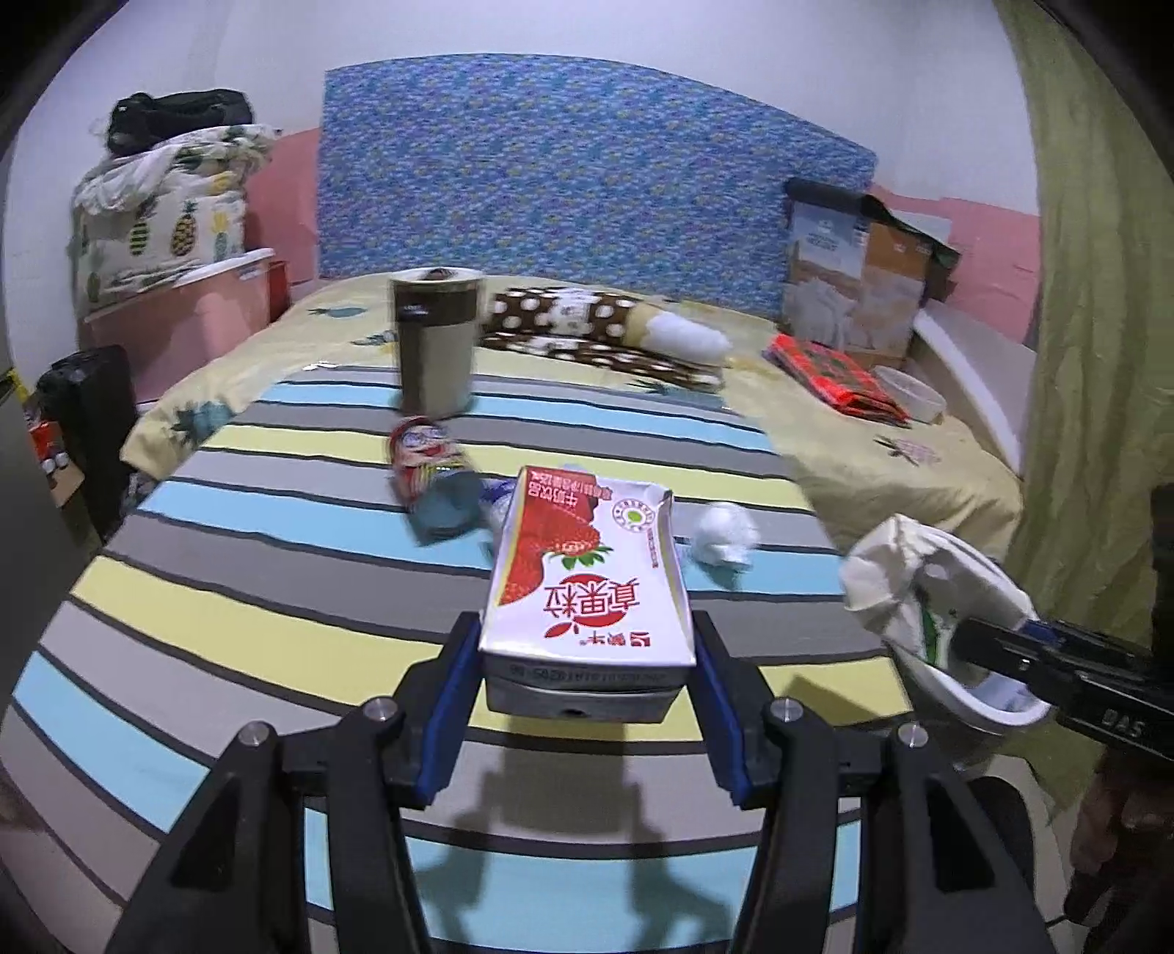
toward the strawberry milk carton near (585,630), the camera-relative depth direction for the striped cloth near (271,584): closer
Since the striped cloth near (271,584) won't move, the strawberry milk carton near (585,630) must go to the left in the image to meet it.
